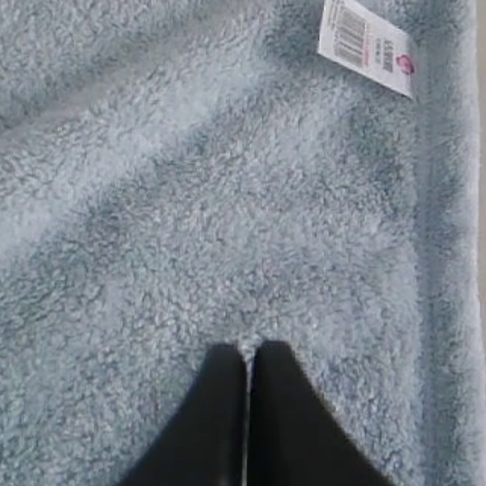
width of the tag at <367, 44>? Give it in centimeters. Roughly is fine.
4cm
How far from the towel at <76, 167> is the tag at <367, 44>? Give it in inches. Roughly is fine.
4in
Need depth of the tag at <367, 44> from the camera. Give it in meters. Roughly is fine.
0.27m
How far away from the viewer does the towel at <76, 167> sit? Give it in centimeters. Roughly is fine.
24cm
